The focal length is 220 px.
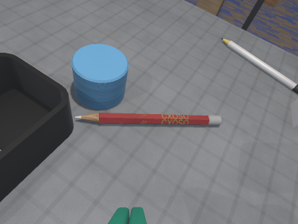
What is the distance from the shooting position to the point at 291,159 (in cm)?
22.5

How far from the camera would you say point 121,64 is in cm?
20.0

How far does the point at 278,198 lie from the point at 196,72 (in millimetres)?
164

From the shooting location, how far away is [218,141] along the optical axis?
22.1cm

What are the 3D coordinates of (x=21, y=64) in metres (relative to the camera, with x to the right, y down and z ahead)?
(-0.103, -0.038, 0.177)

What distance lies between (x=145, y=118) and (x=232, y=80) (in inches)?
5.55

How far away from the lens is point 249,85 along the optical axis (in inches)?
11.10

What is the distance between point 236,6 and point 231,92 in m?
2.342

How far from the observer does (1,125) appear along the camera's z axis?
0.185m

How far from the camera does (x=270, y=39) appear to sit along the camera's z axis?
6.424 feet

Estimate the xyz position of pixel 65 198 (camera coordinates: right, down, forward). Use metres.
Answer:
(-0.063, 0.065, 0.164)

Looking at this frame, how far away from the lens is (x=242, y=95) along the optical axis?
268 mm

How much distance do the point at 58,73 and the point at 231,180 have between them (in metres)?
0.204

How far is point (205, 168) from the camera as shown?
200mm

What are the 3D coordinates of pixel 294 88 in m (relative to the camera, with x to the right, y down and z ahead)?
(0.192, -0.031, 0.287)

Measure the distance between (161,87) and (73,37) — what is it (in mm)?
127

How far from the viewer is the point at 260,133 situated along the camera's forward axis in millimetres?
238
